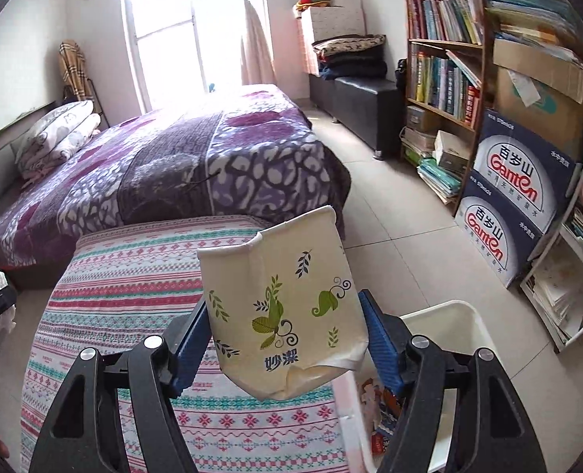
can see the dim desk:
NO
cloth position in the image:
(x=131, y=291)
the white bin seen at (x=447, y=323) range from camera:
31.1 cm
